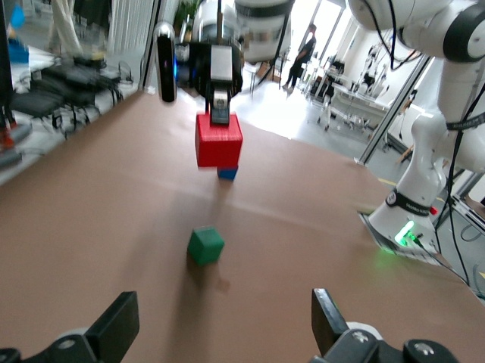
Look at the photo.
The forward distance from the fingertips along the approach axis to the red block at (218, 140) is 0.171 m.
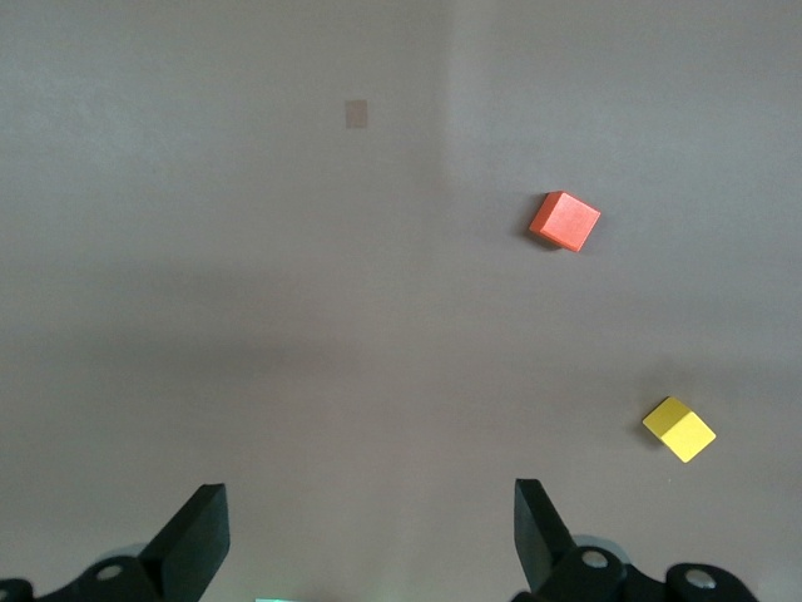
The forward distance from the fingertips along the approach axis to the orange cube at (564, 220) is 0.363 m.
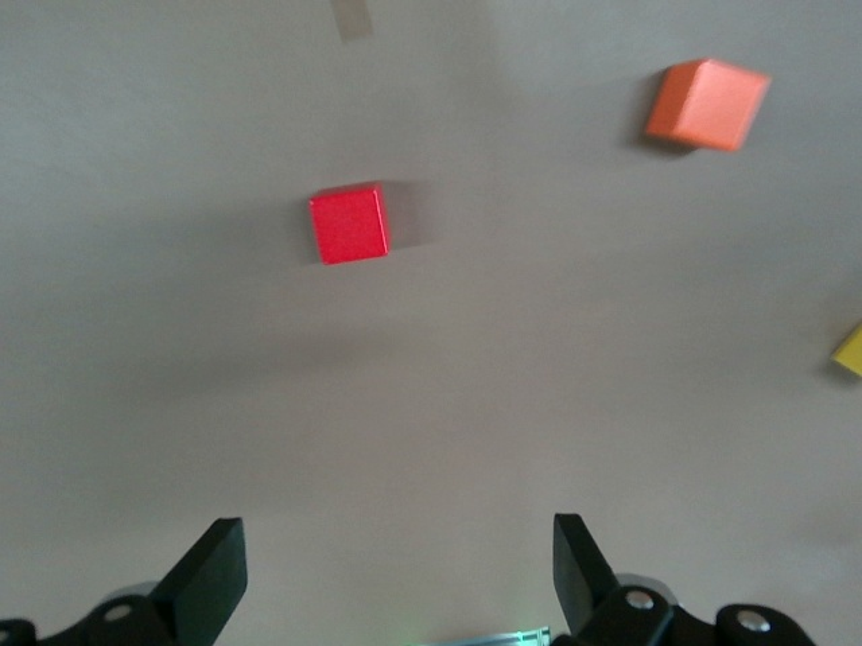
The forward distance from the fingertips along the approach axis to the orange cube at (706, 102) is 0.204 m.
